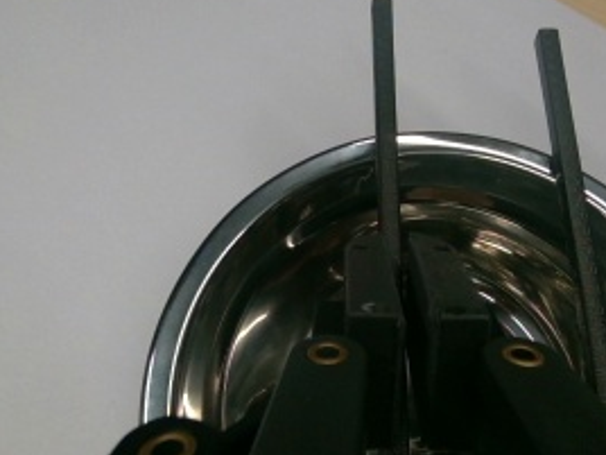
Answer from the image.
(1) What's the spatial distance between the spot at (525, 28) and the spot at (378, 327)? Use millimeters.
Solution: about 213 millimeters
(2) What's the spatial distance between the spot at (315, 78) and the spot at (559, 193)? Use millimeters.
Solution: about 140 millimeters
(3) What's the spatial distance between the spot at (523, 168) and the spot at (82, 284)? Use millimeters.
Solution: about 162 millimeters
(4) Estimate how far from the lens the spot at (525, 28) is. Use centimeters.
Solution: about 22.8 centimeters
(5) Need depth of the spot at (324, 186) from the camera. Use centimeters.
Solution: about 13.3 centimeters
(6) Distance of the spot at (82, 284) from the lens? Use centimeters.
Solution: about 19.4 centimeters
